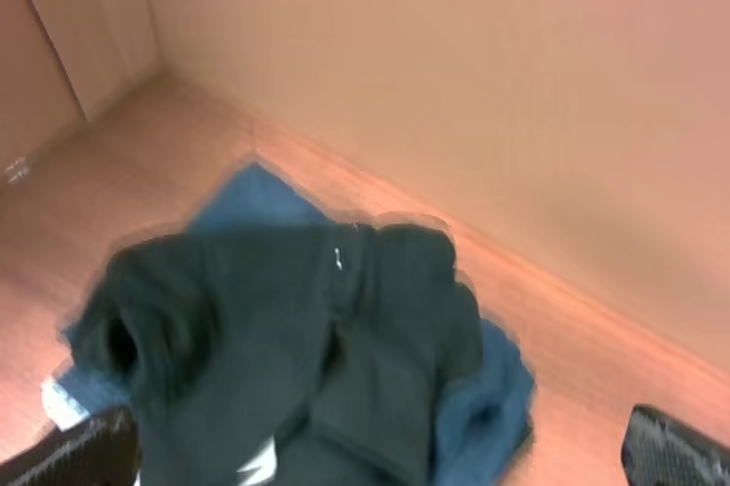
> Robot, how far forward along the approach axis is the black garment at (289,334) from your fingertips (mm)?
174 mm
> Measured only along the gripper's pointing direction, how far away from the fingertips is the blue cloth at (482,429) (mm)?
176 mm
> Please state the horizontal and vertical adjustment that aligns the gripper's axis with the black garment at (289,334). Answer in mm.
Left by 56 mm, then down by 102 mm
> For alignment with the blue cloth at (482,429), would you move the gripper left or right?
Right
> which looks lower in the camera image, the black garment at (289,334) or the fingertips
The fingertips
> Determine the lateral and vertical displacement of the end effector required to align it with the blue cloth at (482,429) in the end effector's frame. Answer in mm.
Right by 65 mm, then down by 180 mm
